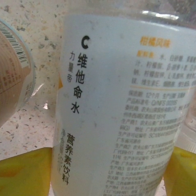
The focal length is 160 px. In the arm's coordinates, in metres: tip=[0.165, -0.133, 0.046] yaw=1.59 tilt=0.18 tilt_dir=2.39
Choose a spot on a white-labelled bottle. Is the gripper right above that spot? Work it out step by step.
White-labelled bottle: at (134, 102)
Going straight down, the gripper lands at: (107, 156)
Offset right in the picture: about 0.007 m
Offset up in the picture: about 0.043 m
Picture right, in the arm's axes = (cos(yaw), sin(yaw)) = (cos(1.59), sin(1.59)) = (-0.019, 1.000)
Picture up, in the arm's axes = (-sin(yaw), cos(yaw)) = (-1.000, -0.019)
Move = offset right * picture right + offset up * picture up = 0.007 * (-0.019, 1.000) + 0.043 * (-1.000, -0.019) = (-0.043, 0.006) m
Goal = tip + move = (0.165, -0.133) + (-0.043, 0.006) = (0.122, -0.127) m
Distance to move = sqrt((-0.043)^2 + 0.006^2) = 0.043 m
Lined up (within 0.02 m)? 0.043 >= 0.02, so no
